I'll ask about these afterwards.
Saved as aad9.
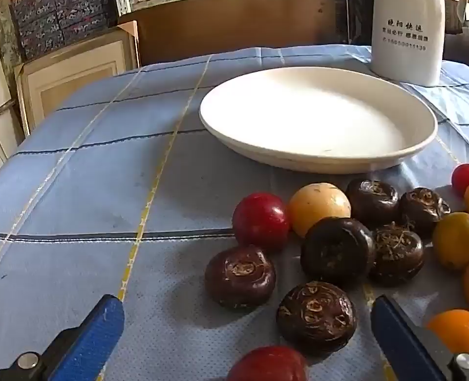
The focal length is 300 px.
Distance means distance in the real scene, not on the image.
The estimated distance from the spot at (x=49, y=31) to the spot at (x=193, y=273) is 152.9 cm.
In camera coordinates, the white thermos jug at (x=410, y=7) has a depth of 36.7 cm.
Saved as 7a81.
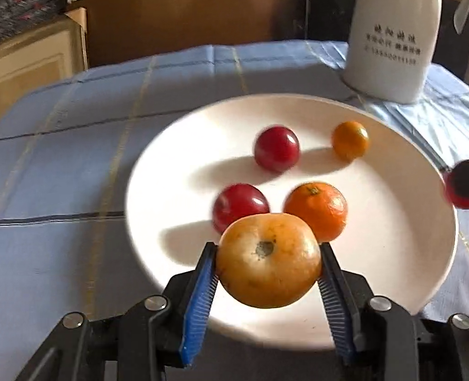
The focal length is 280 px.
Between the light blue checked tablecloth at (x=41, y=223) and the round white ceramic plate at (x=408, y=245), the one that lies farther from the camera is the light blue checked tablecloth.
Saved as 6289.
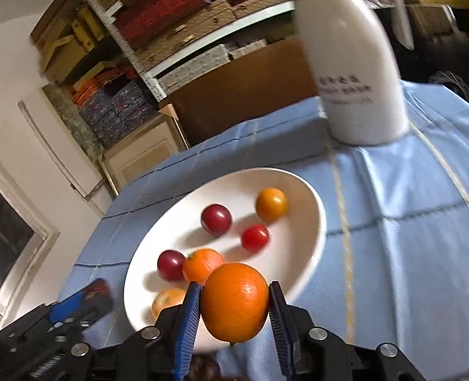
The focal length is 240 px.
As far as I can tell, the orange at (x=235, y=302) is 9.8 cm from the camera.
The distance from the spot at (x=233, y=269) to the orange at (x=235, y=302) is 1.8 cm.
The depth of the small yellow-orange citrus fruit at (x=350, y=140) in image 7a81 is 23.9 cm.
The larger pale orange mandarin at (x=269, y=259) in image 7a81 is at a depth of 10.1 cm.
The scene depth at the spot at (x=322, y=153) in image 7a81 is 26.7 cm.
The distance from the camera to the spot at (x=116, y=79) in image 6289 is 136.8 cm.
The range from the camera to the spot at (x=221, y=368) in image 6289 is 17.0 cm.
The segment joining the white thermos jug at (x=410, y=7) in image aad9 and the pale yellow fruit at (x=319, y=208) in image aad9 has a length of 43.4 cm.
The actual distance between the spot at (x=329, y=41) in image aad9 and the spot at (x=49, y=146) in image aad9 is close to 115.7 cm.
